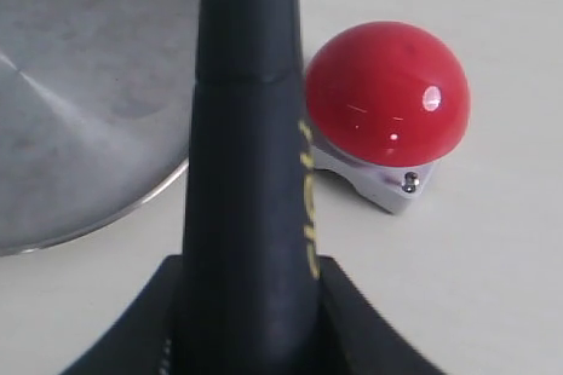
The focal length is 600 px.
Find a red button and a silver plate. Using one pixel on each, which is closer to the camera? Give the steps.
Red button: pixel (386, 88), depth ≈ 31.0 cm
Silver plate: pixel (28, 42), depth ≈ 40.0 cm
Compare the depths: 31.0 < 40.0
Closer: red button
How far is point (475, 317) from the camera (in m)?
0.319
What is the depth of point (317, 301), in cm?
9.4
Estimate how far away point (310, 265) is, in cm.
9.2
